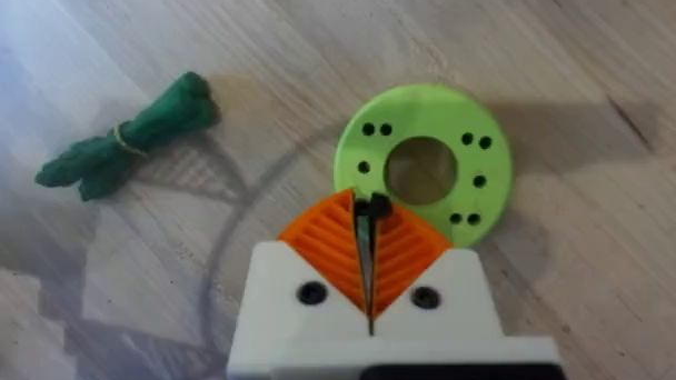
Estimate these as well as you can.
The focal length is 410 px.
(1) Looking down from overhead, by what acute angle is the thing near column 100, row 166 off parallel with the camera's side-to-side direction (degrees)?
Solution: 32
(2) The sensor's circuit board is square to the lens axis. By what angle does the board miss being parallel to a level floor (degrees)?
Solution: 13
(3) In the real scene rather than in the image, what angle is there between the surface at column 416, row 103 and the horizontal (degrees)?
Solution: 3
